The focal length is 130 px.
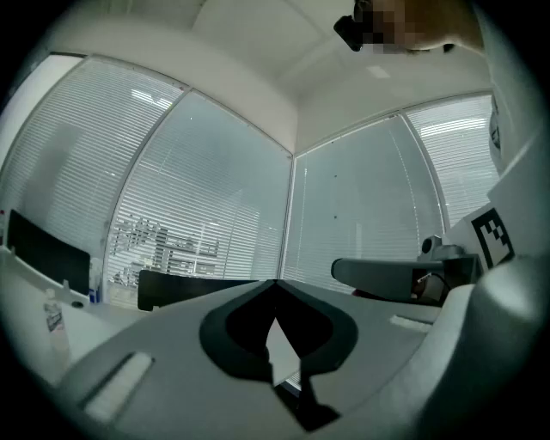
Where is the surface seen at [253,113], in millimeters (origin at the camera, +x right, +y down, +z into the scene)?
(-218, -1047, 1070)

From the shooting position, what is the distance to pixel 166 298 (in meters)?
0.49

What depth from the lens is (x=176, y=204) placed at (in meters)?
0.62

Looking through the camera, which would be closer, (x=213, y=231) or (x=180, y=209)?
(x=180, y=209)

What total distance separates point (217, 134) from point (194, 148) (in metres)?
0.23

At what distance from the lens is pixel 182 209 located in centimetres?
63.7

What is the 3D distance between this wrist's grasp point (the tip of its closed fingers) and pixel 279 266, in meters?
1.01

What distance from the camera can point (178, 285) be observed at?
54.7 centimetres

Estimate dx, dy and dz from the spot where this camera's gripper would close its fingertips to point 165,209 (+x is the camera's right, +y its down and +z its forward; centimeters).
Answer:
(-59.6, -10.1, 46.3)

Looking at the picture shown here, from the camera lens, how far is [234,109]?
0.93m

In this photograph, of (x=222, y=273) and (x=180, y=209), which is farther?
(x=222, y=273)

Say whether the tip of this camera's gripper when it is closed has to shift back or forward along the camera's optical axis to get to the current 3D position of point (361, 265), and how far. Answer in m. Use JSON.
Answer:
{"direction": "back", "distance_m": 0.021}

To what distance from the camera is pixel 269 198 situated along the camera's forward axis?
1.08m

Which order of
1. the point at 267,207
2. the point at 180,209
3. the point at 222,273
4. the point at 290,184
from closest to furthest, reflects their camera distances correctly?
the point at 180,209
the point at 222,273
the point at 267,207
the point at 290,184

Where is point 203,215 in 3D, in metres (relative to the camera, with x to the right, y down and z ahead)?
(-0.428, -0.017, 0.714)

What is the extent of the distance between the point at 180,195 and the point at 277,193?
76.1cm

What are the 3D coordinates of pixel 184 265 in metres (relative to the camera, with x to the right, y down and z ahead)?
(-0.497, 0.263, 0.603)

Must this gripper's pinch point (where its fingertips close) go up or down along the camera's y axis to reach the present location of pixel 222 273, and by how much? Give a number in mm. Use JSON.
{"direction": "down", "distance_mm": 294}

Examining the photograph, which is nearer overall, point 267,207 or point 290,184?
point 267,207

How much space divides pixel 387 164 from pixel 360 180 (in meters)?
0.22

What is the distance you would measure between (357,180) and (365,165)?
0.13 metres

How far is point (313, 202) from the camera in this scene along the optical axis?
40.90 inches

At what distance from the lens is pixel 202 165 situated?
2.403 feet

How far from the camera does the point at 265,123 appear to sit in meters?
1.17

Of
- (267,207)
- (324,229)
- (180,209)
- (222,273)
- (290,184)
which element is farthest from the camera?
(290,184)

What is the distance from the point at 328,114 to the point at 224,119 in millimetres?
1136

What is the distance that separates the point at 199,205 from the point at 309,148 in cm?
118.1
